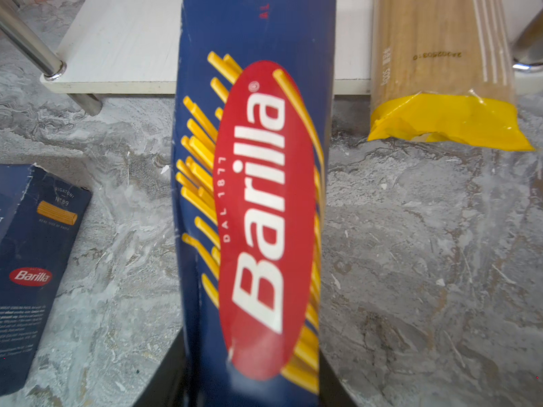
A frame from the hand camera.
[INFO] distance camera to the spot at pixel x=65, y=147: 291 millimetres.
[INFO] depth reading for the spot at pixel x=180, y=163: 85 millimetres.
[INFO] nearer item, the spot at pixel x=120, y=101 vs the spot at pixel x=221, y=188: The spot at pixel x=221, y=188.
